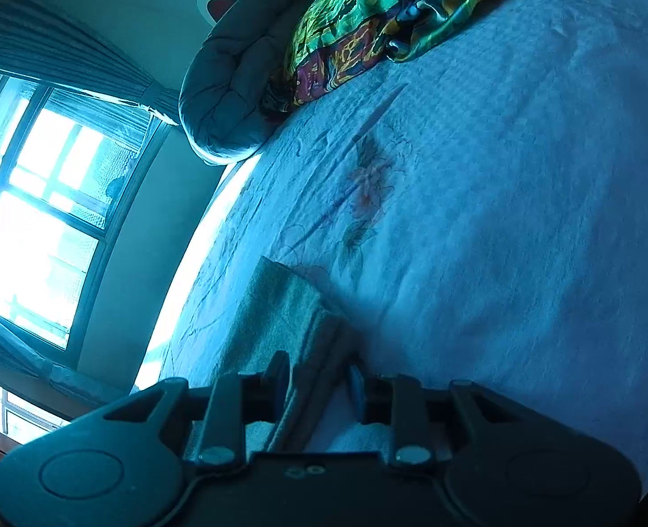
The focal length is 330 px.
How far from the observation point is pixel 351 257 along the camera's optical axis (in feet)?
0.662

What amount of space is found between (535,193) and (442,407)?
3.47 inches

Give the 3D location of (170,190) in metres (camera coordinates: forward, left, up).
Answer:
(1.635, 0.825, 0.404)

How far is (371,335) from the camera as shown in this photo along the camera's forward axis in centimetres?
14.8

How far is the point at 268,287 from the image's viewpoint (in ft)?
0.803

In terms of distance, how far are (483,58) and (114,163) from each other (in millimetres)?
2262

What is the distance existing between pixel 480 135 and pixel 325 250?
0.436 feet

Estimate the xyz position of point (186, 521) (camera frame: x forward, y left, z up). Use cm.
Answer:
(3.7, 2.1, -4.0)

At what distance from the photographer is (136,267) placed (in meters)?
1.618

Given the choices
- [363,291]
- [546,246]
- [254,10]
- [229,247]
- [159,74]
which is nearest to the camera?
[546,246]

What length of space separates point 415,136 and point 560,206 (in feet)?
0.446

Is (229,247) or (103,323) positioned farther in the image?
(103,323)

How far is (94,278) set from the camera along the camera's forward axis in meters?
1.569

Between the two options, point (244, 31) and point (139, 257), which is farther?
point (139, 257)

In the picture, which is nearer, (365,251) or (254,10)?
(365,251)

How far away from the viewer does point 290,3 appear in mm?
635

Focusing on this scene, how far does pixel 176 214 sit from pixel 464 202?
69.30 inches

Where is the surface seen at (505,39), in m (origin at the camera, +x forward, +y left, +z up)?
(0.152, -0.114, 0.143)

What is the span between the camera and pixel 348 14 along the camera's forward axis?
0.347m

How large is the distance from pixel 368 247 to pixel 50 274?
2235mm

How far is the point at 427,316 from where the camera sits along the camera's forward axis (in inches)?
5.13

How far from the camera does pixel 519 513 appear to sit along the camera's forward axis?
0.035m

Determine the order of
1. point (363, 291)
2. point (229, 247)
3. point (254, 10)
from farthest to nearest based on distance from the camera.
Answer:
point (254, 10), point (229, 247), point (363, 291)
